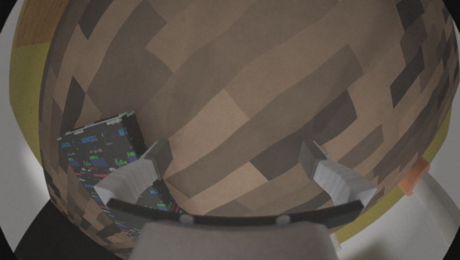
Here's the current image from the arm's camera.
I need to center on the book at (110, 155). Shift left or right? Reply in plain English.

In the photo, the book at (110, 155) is found to the left of the gripper.

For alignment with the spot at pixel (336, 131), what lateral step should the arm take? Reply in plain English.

Lining my fingers up with the spot at pixel (336, 131) takes a sideways move of 8.4 cm to the right.

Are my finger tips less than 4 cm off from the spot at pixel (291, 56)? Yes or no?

No.

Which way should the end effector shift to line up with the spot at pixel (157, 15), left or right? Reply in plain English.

To reach the spot at pixel (157, 15), the hand has to go left.

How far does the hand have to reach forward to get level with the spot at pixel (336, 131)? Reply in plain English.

The remaining forward travel before the fingers are even with the spot at pixel (336, 131) is 0.9 cm.

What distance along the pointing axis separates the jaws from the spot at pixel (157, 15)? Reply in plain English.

In the pointing direction, the distance still to close between the jaws and the spot at pixel (157, 15) is 0.5 cm.

